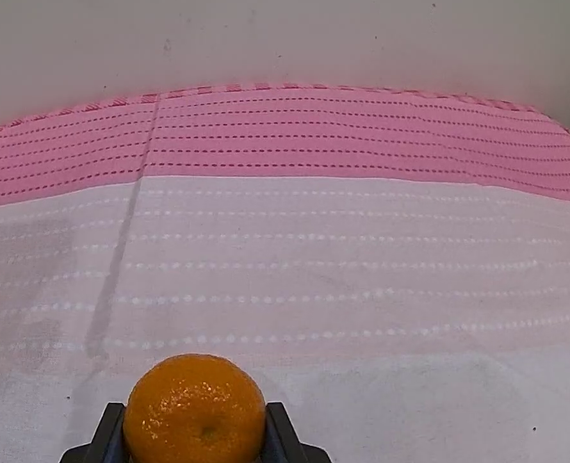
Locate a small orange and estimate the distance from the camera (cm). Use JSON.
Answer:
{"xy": [194, 422], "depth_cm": 9.2}

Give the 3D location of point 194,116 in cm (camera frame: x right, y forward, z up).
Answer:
(-6.7, 30.1, 9.4)

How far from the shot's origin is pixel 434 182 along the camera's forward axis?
0.259 m

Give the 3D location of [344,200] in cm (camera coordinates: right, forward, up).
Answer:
(3.4, 22.5, 1.8)

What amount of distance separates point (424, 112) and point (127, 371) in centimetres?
33.1

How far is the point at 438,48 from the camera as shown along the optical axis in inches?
14.29

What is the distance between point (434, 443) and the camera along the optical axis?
0.117m

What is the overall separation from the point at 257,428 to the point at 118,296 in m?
0.089

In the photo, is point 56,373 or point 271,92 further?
point 271,92

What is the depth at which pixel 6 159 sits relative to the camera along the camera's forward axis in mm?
254

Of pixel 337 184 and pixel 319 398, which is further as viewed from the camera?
pixel 337 184

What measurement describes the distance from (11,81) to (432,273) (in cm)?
37.4

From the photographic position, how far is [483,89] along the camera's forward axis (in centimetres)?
39.7

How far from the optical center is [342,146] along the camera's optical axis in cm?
28.0

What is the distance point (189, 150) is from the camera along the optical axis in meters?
0.258

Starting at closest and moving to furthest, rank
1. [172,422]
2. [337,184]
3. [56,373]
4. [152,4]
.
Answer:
[172,422] < [56,373] < [337,184] < [152,4]

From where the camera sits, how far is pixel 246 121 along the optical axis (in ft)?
0.978

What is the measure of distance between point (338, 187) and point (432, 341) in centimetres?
11.1
